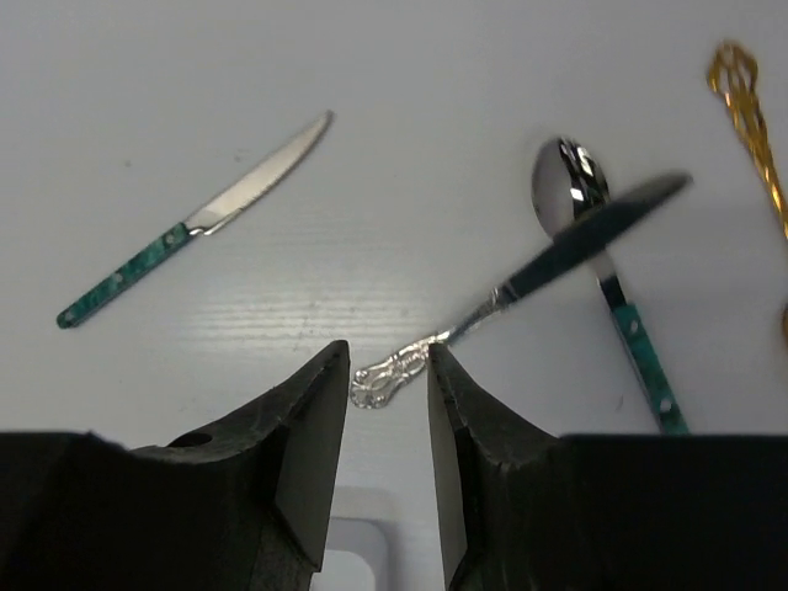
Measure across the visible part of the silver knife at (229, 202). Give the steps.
Actual size ≈ 22.2 cm
Opposite edges: (61, 328), (324, 132)
Size in the image = √((324 − 61)² + (328 − 132)²) = 328 px
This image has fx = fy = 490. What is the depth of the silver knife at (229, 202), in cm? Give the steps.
Distance from the camera = focal length × actual size / size in the image = 490 × 22.2 / 328 = 33.2 cm
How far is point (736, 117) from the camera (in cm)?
26.1
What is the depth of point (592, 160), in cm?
25.9
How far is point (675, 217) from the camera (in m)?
0.27
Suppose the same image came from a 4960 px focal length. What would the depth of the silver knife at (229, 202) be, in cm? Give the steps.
Distance from the camera = focal length × actual size / size in the image = 4960 × 22.2 / 328 = 335.7 cm
